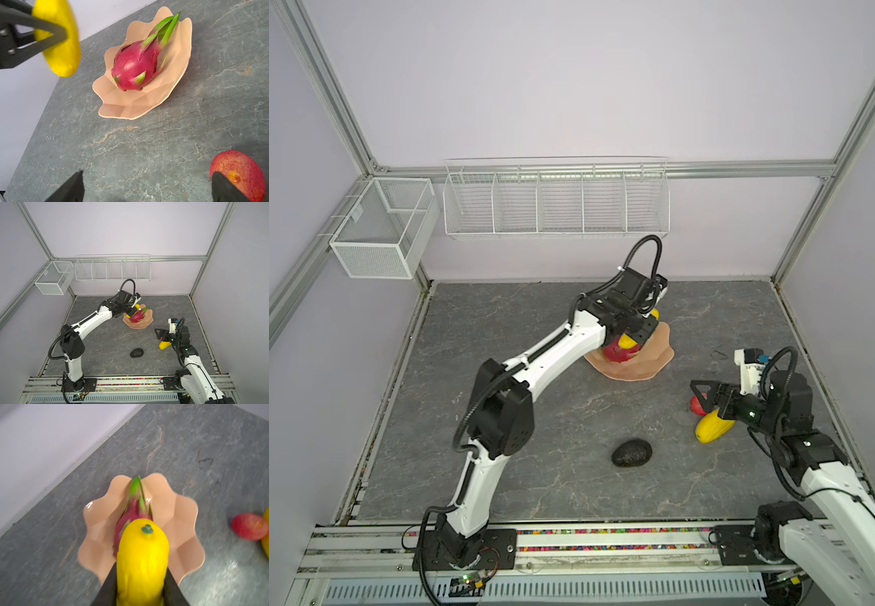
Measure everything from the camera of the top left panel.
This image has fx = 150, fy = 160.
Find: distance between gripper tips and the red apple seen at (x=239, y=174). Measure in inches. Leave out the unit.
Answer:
4.4
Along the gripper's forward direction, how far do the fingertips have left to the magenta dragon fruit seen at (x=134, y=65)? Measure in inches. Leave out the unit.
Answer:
8.7
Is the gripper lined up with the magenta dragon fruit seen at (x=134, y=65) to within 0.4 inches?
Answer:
No
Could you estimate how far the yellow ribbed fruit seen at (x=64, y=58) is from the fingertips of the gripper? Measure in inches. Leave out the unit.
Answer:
8.2
